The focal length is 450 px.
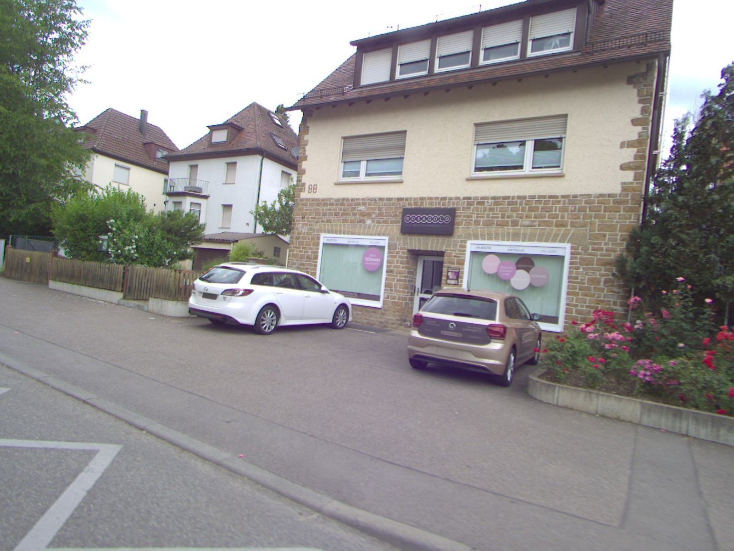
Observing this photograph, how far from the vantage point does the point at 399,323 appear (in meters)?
13.2

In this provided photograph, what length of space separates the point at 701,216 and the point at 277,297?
8.92 m

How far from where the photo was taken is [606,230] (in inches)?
419

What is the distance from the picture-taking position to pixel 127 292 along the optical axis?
11931 mm

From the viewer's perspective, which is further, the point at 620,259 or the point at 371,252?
the point at 371,252

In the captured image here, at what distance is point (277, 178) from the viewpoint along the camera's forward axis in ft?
104

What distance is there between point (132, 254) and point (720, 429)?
1290cm

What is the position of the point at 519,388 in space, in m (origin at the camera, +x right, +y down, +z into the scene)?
(2.42, 1.73, 7.16)

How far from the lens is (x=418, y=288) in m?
13.7

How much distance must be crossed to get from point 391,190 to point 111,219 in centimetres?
803

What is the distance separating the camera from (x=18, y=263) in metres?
15.2

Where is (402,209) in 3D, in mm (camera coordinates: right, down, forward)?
(1044, -1869, 13469)

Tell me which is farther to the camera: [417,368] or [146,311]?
[146,311]

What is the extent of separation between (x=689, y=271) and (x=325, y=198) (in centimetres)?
1008

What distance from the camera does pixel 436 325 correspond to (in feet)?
23.9

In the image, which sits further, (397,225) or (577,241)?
(397,225)

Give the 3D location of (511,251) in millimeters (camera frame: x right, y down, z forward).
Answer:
(3710, -584, 11740)

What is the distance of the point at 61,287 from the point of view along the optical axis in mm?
13438

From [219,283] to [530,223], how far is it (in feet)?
25.0

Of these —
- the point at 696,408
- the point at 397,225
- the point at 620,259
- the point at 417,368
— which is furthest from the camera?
the point at 397,225

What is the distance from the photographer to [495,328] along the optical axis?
6.96 m

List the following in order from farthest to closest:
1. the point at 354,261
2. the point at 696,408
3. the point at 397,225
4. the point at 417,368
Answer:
the point at 354,261, the point at 397,225, the point at 417,368, the point at 696,408

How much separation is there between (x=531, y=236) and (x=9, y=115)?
2092 centimetres
